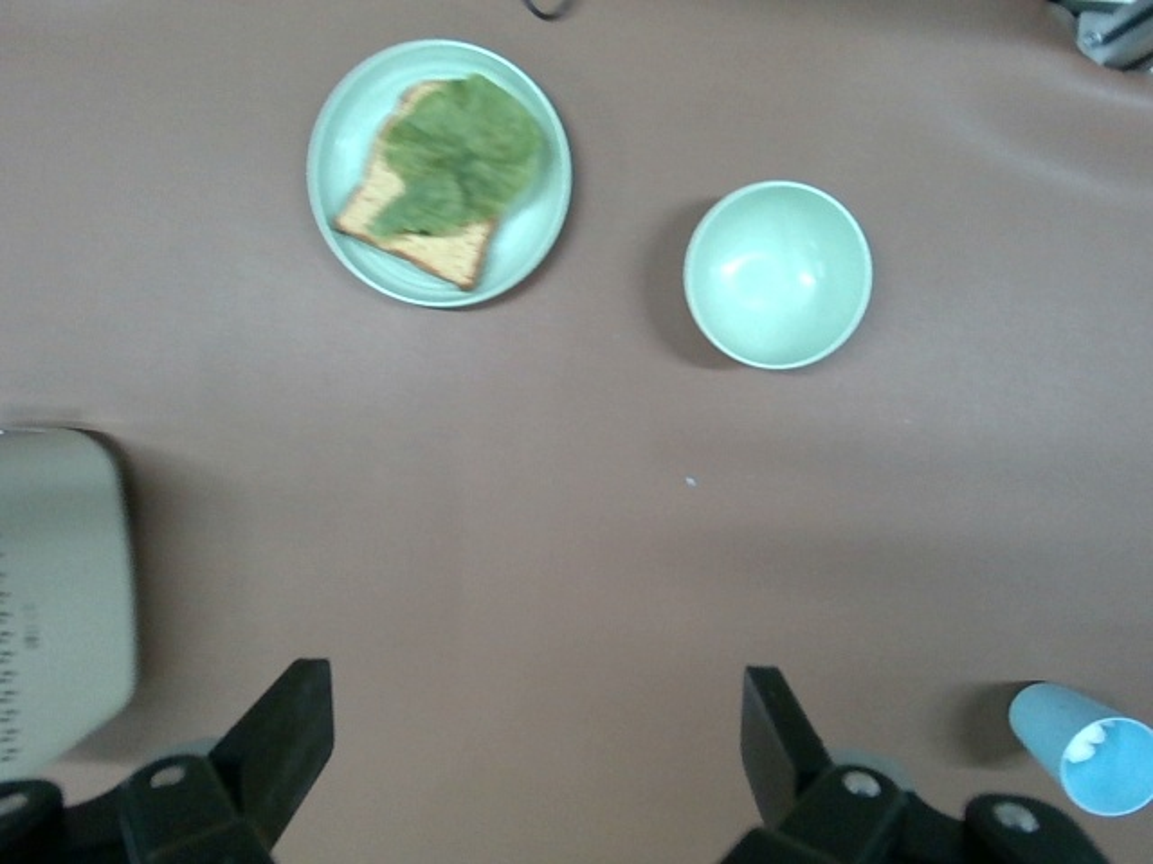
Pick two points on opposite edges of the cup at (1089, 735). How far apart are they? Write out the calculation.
Real size ≈ 7.1 cm
Edges: (1063, 788), (1104, 706)
Size in the image = √((1104 - 1063)² + (788 - 706)²) = 92 px
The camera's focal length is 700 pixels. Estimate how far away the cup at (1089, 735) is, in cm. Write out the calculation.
Distance = focal length × real size / size in the image = 700 × 7.1 / 92 = 54.0 cm
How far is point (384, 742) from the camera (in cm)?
60.0
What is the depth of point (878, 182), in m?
0.55
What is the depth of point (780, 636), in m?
0.59
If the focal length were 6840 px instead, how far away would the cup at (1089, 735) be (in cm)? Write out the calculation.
Distance = focal length × real size / size in the image = 6840 × 7.1 / 92 = 527.9 cm
